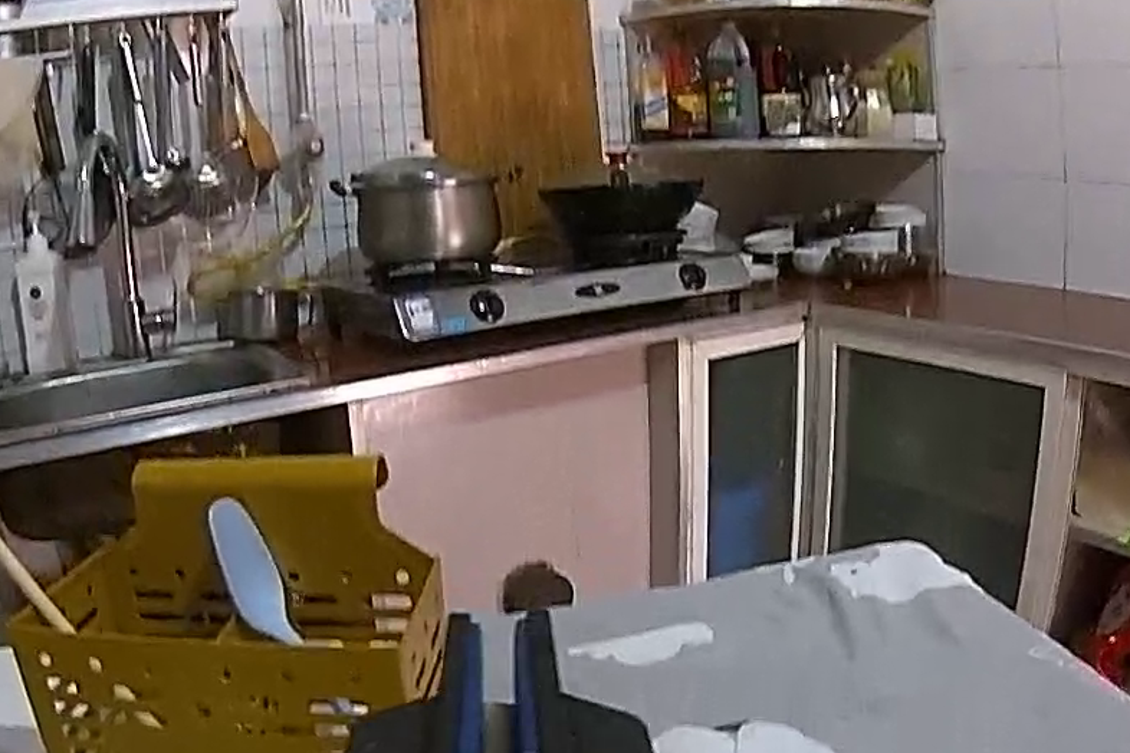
Query: Is the pot @ (429, 210) narrow enough to fit between fingers that open to 500 mm?
Result: Yes.
Query: In the wrist camera image, which vertical direction is the yellow basket @ (181, 722) from the pot @ (429, 210)? Reply with down or up.
Result: Down.
Query: answer left or right: which way must the yellow basket @ (181, 722) move to be horizontally centred in the image?
Result: Right.
